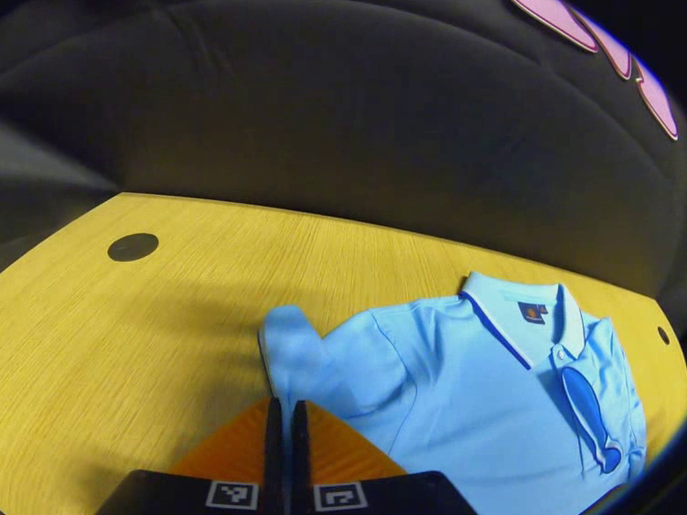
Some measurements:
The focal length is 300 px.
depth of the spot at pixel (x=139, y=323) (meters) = 0.151
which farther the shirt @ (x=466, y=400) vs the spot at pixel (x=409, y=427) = shirt @ (x=466, y=400)
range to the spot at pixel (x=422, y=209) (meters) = 0.304
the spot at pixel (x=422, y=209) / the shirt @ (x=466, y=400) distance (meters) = 0.215
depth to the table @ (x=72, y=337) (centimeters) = 12.3
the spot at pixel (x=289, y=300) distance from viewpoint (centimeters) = 20.1
